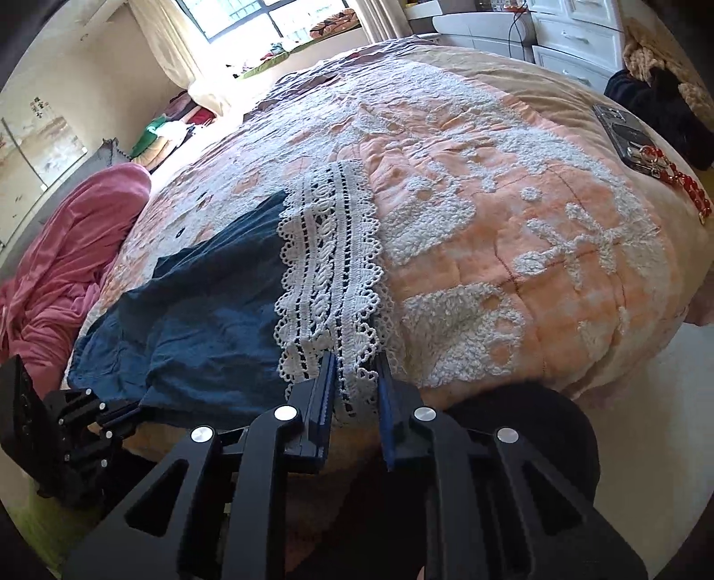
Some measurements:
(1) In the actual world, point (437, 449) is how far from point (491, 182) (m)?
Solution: approximately 0.185 m
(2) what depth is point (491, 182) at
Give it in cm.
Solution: approximately 17.4 cm
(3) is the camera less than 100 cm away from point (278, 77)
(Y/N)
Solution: N
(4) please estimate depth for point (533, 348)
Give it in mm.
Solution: approximately 121 mm
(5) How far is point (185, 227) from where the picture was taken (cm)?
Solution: approximately 40.4 cm
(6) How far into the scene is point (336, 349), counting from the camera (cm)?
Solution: approximately 12.3 cm
